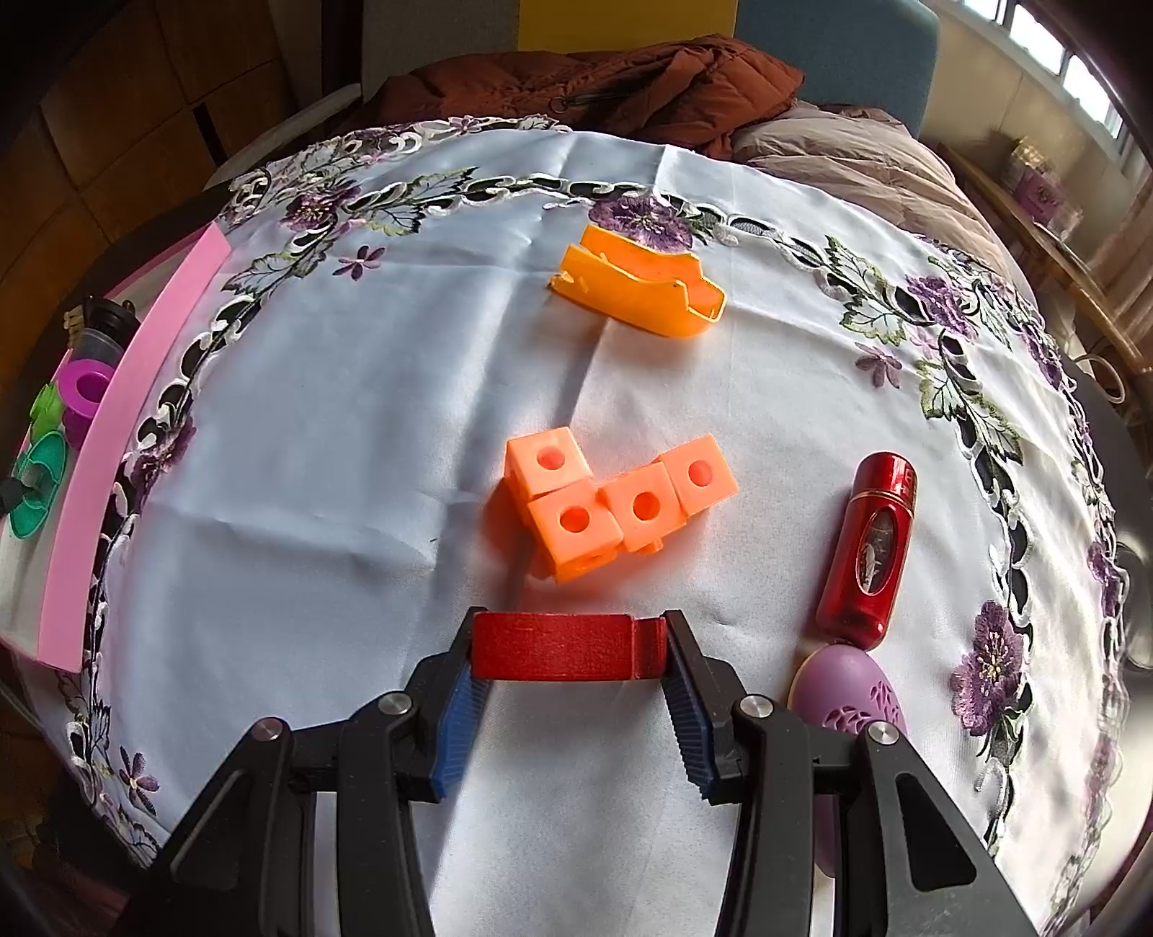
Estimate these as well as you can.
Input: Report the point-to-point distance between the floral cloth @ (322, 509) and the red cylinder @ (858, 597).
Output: Around 175 mm
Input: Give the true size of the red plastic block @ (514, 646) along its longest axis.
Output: Around 45 mm
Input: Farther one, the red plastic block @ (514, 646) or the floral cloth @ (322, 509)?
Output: The floral cloth
